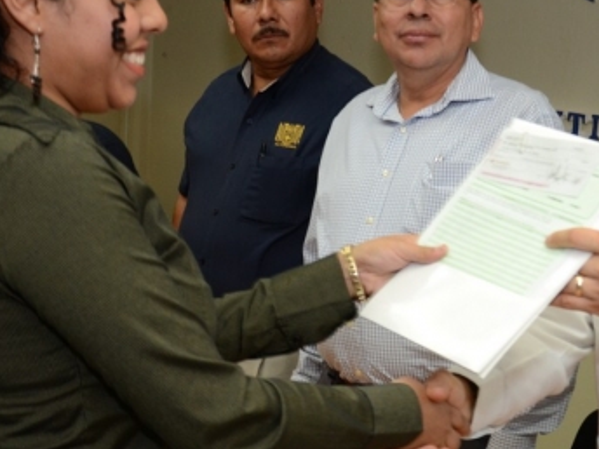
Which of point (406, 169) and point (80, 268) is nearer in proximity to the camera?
point (80, 268)

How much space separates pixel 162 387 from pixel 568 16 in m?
3.37

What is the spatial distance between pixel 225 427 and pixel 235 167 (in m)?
2.03

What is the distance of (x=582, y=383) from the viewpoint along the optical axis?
4.27 meters

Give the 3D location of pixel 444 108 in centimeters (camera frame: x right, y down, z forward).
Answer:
(33, -26, 261)

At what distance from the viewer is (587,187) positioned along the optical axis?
4.66ft

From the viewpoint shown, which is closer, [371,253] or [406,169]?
[371,253]

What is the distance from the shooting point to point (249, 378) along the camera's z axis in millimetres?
1318

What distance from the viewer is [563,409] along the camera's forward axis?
2.36 meters

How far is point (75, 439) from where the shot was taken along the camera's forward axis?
1.26 metres

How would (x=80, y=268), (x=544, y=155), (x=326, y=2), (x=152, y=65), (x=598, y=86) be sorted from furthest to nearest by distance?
(x=152, y=65)
(x=326, y=2)
(x=598, y=86)
(x=544, y=155)
(x=80, y=268)

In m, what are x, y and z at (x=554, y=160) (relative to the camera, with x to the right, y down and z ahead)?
(0.34, -0.08, 1.49)

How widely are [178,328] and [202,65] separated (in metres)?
5.32

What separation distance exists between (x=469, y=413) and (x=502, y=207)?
392 mm

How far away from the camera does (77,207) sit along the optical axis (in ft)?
3.92

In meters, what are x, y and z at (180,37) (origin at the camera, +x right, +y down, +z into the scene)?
(-0.65, -1.05, 6.64)

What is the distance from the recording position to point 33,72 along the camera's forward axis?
4.25 ft

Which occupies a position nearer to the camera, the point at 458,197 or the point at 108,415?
the point at 108,415

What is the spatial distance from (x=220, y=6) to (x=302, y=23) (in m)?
3.04

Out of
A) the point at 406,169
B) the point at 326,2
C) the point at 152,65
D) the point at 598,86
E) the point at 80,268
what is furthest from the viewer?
the point at 152,65

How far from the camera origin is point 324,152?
2.78 metres

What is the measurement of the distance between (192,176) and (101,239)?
7.36ft

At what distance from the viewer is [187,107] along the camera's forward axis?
6.55 metres
